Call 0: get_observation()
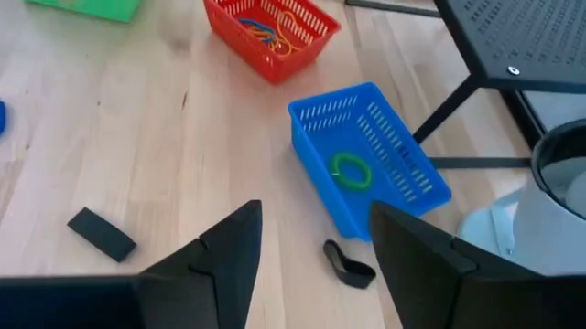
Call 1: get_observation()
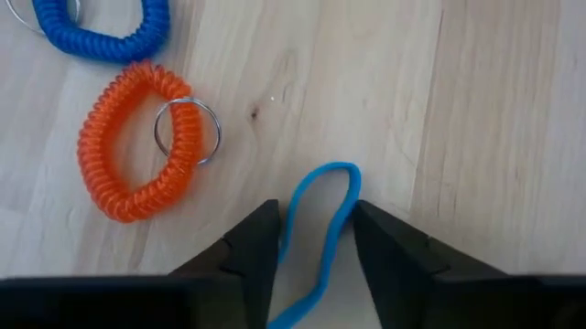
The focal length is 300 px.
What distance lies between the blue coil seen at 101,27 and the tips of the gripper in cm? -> 9.8
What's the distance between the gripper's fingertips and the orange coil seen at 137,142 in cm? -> 6.7
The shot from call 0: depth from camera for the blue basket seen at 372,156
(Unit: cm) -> 35.9
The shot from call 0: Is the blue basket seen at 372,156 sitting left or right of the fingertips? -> right
